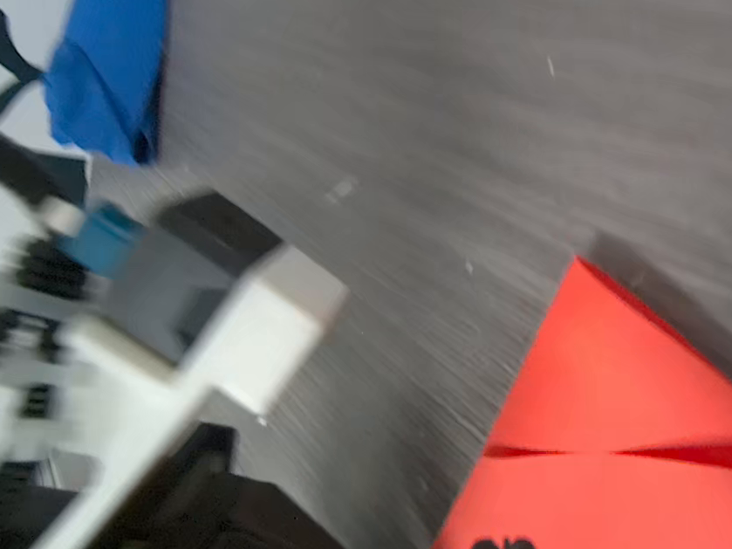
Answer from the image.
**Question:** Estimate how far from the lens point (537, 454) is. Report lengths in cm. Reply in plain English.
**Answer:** Depth: 15.2 centimeters.

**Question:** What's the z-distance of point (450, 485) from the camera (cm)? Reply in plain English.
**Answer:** Approximately 18.9 centimeters.

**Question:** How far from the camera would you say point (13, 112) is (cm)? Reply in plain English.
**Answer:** Looks like 64.4 centimeters.

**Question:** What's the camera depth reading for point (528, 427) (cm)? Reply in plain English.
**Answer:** That's 15.4 centimeters.

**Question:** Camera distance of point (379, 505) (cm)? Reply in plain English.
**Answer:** Looks like 22.0 centimeters.

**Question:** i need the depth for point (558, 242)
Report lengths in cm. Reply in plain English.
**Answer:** About 15.4 centimeters.

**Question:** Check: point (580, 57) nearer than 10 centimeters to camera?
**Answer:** nope

